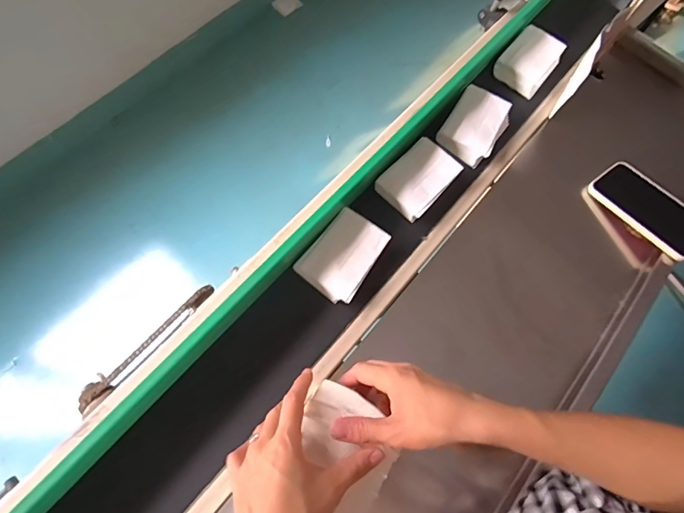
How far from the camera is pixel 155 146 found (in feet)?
6.824

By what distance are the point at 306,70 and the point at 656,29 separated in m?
1.863

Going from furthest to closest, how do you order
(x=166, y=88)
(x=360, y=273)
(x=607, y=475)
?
1. (x=166, y=88)
2. (x=360, y=273)
3. (x=607, y=475)

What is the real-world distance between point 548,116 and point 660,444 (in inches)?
18.84

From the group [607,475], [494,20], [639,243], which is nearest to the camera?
[607,475]

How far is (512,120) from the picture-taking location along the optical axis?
65.4 cm

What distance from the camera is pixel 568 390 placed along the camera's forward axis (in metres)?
0.494

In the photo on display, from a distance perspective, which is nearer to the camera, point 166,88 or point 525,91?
point 525,91

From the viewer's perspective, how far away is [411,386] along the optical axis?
1.254ft

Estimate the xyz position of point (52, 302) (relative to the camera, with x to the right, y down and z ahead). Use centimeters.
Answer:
(-118.1, 19.0, 172.3)

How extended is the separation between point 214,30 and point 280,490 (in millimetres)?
2372

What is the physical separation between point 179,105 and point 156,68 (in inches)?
7.95

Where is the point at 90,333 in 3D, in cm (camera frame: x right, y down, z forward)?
(-111.5, 34.1, 187.1)

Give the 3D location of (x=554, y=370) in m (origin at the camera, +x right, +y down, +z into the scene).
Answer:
(0.254, 0.137, 0.506)

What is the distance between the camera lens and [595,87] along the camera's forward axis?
69.9 centimetres

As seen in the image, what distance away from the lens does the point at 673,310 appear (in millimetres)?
1550

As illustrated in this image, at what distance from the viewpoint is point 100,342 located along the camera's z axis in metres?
1.915

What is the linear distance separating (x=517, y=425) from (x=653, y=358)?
65.21 inches

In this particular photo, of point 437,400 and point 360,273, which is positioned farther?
point 360,273

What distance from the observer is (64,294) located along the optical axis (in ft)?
5.776

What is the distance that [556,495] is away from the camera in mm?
395

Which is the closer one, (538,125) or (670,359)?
(538,125)

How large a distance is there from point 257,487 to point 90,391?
0.297 metres
